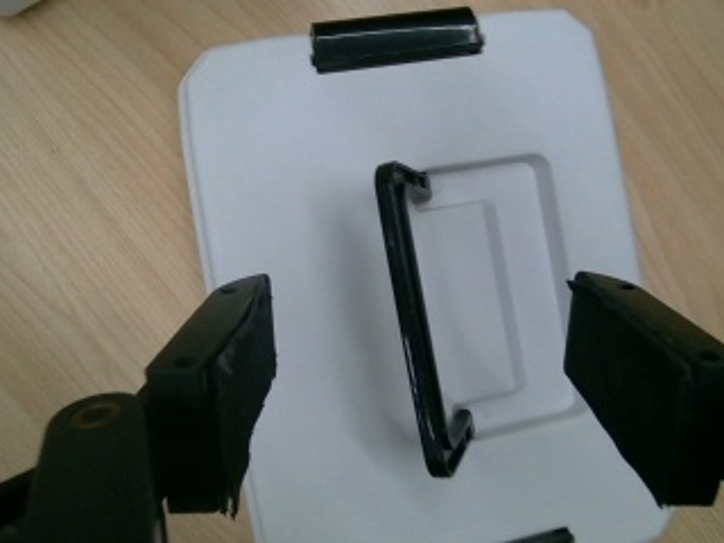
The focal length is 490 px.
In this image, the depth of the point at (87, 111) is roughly 20.8 centimetres.
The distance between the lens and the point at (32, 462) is 20.3 centimetres.
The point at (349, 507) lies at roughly 18.9 centimetres from the camera.
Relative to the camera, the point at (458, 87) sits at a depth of 19.4 centimetres.
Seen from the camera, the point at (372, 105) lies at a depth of 19.1 centimetres.
